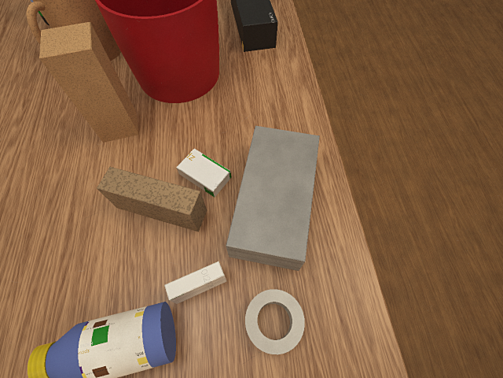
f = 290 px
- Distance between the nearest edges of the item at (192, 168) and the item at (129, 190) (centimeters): 2
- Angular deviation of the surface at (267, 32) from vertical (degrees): 0
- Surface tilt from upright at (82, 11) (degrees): 1
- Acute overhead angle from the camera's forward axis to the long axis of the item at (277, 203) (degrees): 11
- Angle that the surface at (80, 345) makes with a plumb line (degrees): 80
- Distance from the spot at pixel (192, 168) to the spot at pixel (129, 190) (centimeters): 8
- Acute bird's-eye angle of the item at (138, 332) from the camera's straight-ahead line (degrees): 76
